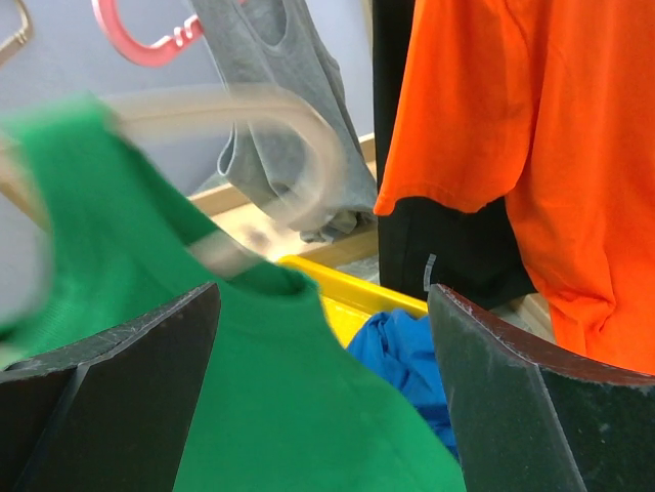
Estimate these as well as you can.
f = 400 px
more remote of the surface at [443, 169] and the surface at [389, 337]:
the surface at [389, 337]
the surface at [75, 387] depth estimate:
7 centimeters
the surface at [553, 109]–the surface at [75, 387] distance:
35 centimeters
